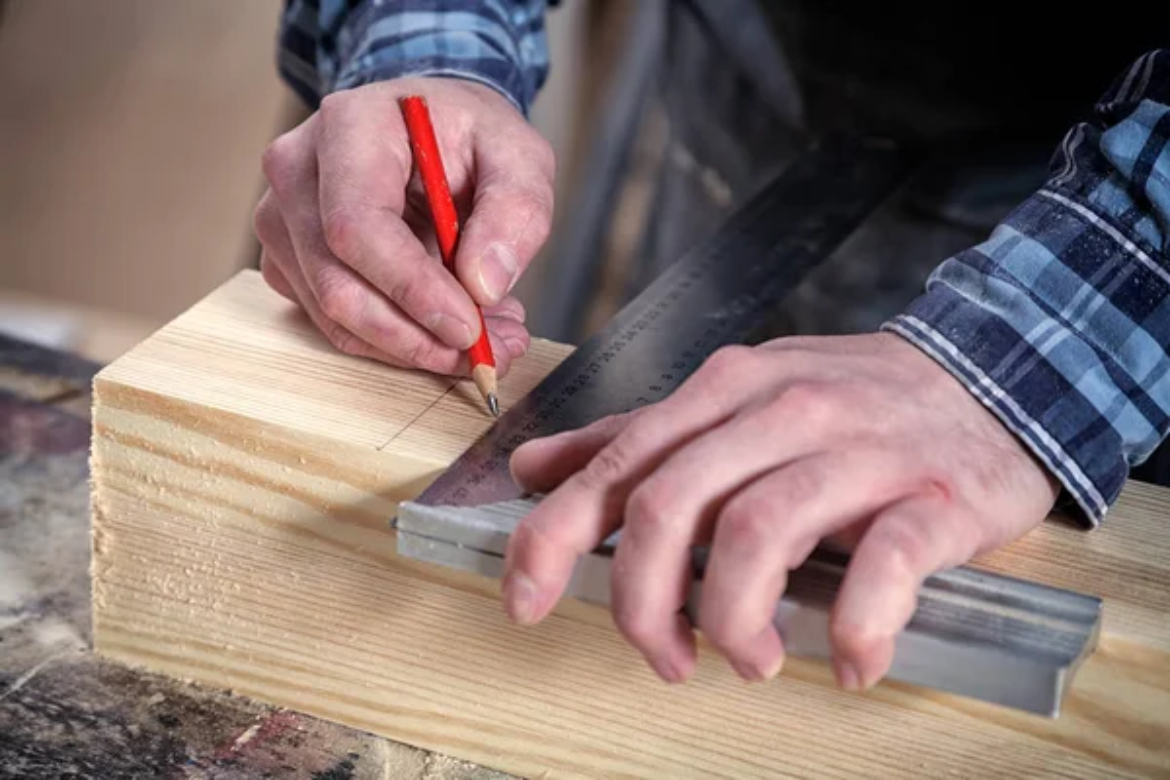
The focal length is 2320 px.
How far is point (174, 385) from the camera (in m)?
0.740
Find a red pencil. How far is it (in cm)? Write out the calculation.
Pixel: (445, 225)
Opposite edges: (410, 96), (496, 416)
Apparent size = sqrt((496 - 410)^2 + (416 - 96)^2) = 331 px
Actual size: about 11.0 cm
Distance from the camera = focal length * actual size / apparent size = 2320 * 11.0 / 331 = 77.1 cm
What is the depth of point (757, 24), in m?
1.086
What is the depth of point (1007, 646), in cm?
62.5
